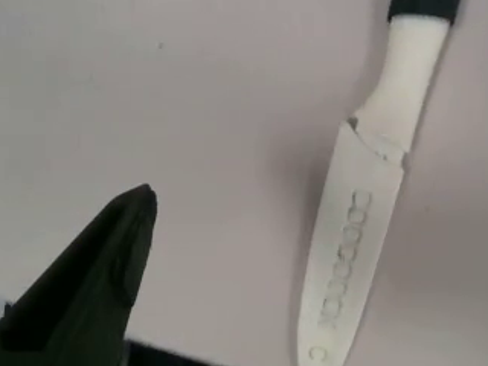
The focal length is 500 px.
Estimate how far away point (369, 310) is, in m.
0.184
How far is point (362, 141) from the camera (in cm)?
16.9
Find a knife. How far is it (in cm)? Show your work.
Position in the image: (372, 144)
Endpoints: (332, 155), (401, 177)
Size in the image = sqrt((401 - 332)**2 + (177 - 155)**2) = 72 px
Actual size ~ 2.4 cm
Distance from the camera = focal length * actual size / size in the image = 500 * 2.4 / 72 = 16.7 cm
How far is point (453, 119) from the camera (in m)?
0.167
